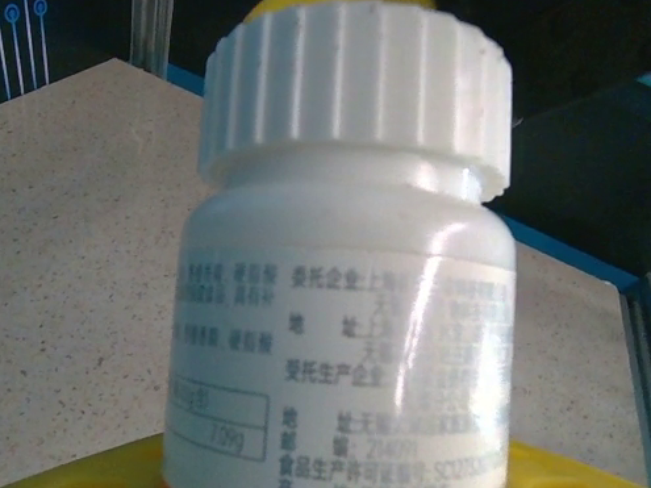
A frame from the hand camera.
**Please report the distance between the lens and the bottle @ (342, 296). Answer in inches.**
2.0 in

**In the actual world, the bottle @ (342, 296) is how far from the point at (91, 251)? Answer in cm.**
42.0 cm

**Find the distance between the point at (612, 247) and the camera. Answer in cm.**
65.3 cm

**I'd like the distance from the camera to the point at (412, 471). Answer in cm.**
5.0 cm

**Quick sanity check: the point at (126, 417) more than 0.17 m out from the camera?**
yes

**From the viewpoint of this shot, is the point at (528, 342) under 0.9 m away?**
yes

